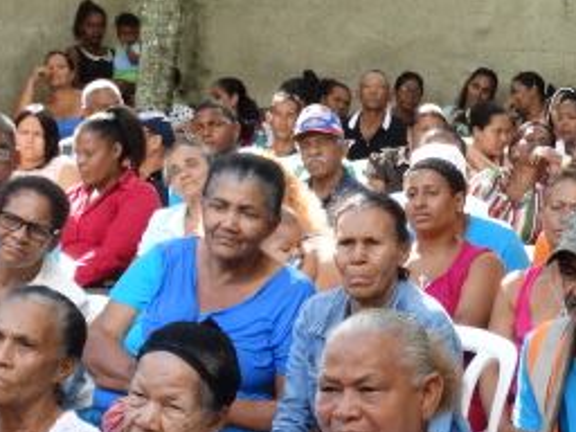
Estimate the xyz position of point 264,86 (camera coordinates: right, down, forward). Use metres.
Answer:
(-0.19, -1.07, 14.50)

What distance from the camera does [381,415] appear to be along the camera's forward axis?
3.47 m

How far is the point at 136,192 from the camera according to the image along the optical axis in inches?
287

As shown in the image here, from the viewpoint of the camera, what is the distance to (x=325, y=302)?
16.4 feet

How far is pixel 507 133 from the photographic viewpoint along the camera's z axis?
903 centimetres

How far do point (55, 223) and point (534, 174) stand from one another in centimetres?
311

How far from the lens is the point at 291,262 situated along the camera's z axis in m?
6.40

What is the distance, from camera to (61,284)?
564 cm

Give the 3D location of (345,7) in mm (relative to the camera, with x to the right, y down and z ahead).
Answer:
(454, -1650, 13918)

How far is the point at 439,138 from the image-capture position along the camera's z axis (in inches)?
335

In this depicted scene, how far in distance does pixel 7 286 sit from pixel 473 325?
60.4 inches

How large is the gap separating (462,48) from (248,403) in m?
8.43

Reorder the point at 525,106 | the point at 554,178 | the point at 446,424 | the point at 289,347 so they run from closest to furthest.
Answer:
the point at 446,424, the point at 289,347, the point at 554,178, the point at 525,106

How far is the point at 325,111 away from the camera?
7706 millimetres

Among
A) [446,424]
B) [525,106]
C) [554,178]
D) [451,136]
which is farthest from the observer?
[525,106]

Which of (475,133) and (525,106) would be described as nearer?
(475,133)

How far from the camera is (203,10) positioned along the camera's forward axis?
14979 millimetres

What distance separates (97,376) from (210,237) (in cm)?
55

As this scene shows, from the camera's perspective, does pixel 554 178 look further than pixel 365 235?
Yes

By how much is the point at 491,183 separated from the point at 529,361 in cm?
399

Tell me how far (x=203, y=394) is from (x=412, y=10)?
979cm

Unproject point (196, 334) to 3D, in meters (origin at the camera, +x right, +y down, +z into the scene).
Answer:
(-0.21, 0.27, 4.05)

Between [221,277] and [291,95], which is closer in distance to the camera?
[221,277]
